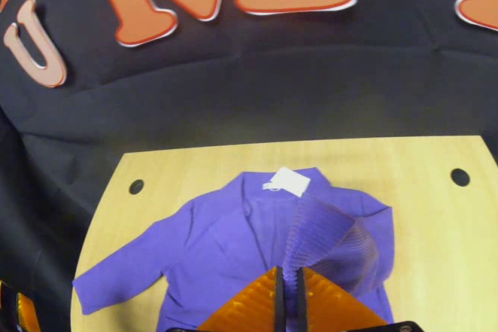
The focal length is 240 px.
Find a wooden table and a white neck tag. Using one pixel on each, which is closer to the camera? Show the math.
Wooden table: pixel (453, 251), depth ≈ 35.2 cm
White neck tag: pixel (286, 181), depth ≈ 50.5 cm
Depths: 35.2 < 50.5
Closer: wooden table
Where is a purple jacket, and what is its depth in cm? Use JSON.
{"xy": [220, 243], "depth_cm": 42.1}
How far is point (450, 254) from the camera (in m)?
0.349
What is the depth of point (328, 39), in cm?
28.6
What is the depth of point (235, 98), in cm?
42.3
